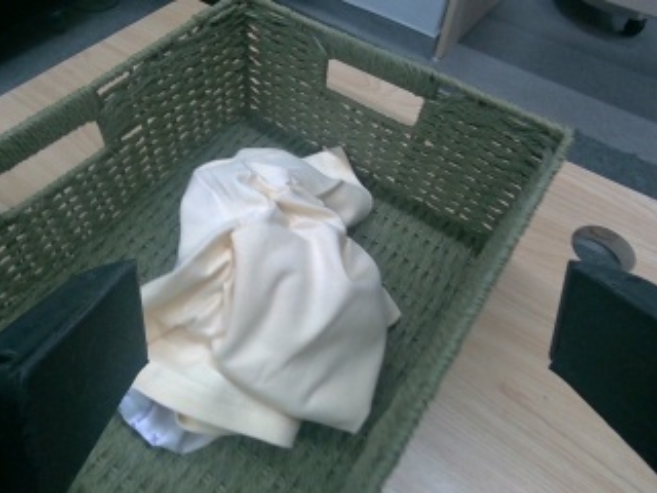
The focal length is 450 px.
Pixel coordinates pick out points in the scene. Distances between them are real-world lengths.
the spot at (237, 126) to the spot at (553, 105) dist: 1.38 m.
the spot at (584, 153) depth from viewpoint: 1.35 m.
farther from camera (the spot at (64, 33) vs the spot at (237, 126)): The spot at (64, 33).
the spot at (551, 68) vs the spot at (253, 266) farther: The spot at (551, 68).
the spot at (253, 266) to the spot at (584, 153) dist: 1.41 m.
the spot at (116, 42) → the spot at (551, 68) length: 1.56 m.
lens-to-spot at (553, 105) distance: 1.48 m.
